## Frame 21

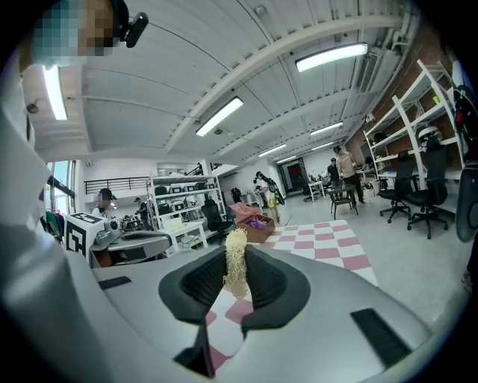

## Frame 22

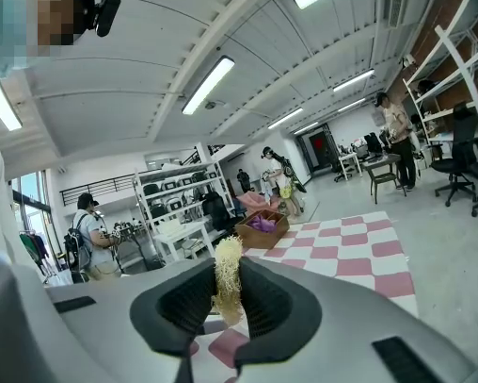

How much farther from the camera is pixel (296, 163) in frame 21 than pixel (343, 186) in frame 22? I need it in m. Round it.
1.7 m
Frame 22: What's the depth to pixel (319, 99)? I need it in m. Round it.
3.8 m
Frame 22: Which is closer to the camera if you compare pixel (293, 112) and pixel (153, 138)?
Pixel (153, 138)
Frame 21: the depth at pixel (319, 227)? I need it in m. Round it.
0.5 m
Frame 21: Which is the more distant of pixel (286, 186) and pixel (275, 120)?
Pixel (286, 186)
